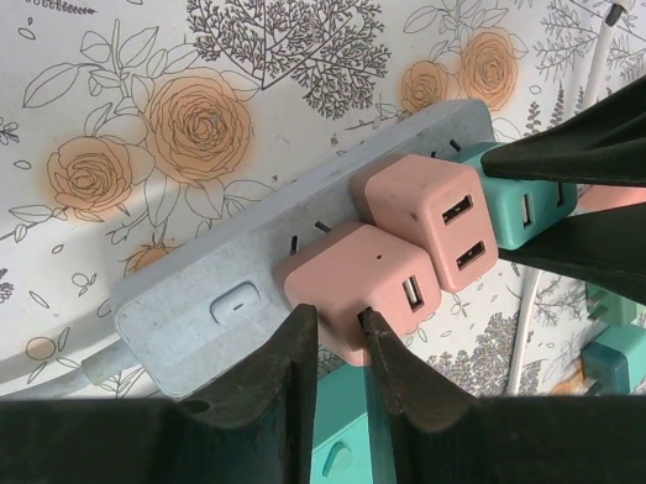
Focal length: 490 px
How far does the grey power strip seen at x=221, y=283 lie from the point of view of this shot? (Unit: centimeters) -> 17.3cm, roughly.
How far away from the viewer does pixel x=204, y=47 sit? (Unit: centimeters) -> I'd say 17.8cm.
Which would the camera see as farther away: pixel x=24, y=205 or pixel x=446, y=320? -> Pixel x=446, y=320 is the farther one.
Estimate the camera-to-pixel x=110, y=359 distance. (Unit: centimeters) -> Roughly 18.7cm from the viewpoint.
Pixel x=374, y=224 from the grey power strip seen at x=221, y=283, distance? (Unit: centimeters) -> Around 6.0cm.
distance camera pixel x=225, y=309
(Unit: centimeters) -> About 17.5cm.
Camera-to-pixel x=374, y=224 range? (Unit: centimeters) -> 18.1cm, roughly.
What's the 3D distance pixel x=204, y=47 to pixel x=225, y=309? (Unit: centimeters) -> About 9.5cm.
